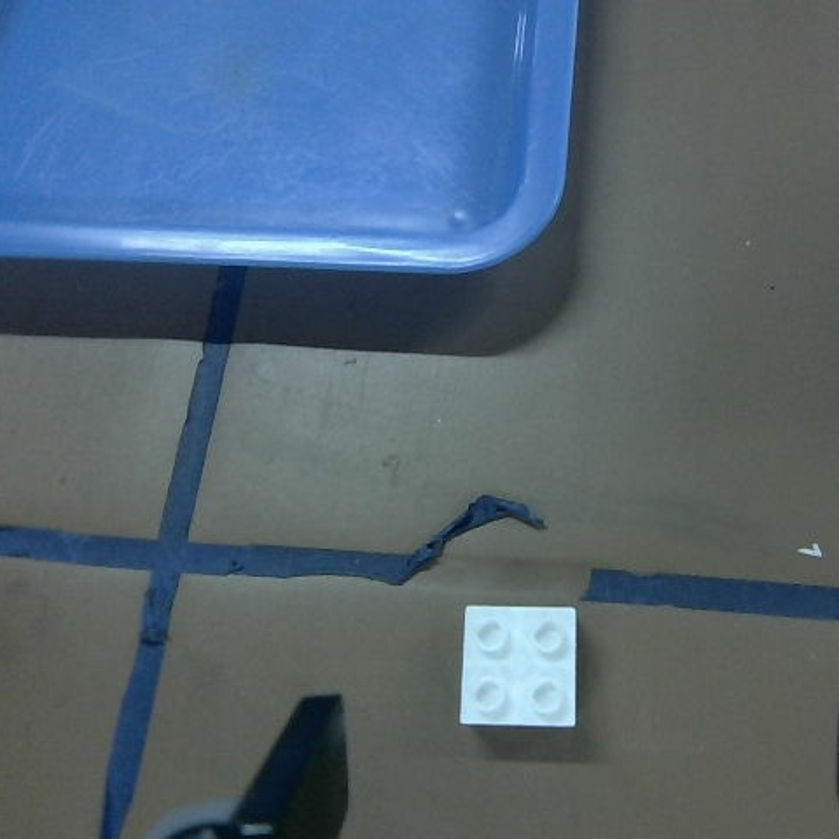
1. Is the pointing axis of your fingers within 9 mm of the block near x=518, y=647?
no
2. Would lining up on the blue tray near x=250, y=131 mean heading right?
no
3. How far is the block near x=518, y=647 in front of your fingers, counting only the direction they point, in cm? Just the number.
6.6
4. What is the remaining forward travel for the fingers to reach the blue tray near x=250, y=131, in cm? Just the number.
16.9
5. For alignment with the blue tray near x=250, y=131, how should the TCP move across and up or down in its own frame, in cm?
left: 11.9, then up: 15.0
